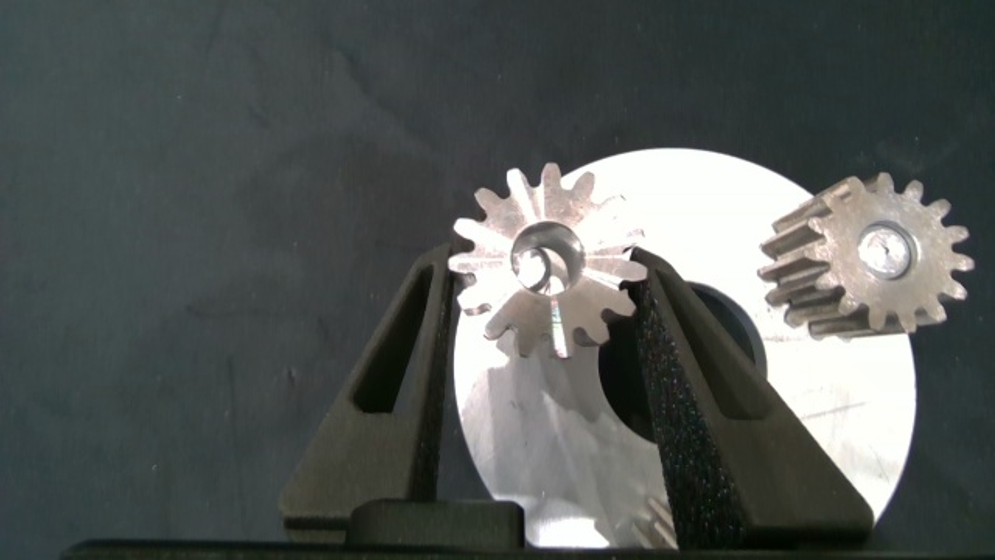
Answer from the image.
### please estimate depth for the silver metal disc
151 mm

